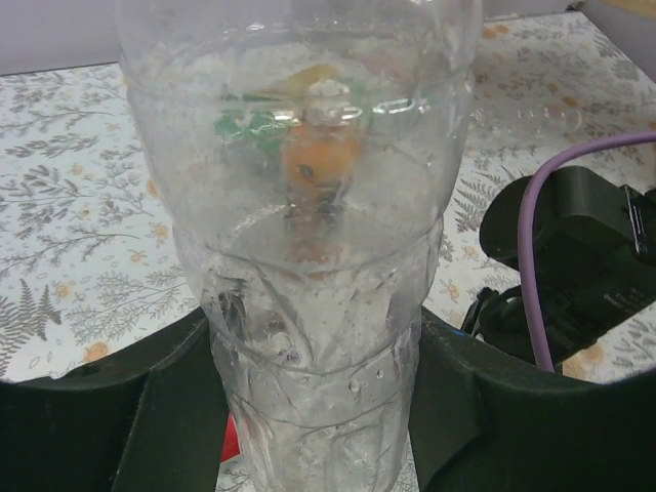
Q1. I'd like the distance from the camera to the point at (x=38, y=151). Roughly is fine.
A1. 50 cm

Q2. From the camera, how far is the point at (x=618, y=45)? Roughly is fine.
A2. 78 cm

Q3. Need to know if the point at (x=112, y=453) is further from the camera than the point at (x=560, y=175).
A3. no

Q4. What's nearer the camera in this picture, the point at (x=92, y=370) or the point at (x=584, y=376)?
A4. the point at (x=92, y=370)

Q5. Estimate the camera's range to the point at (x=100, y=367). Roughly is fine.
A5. 8 cm

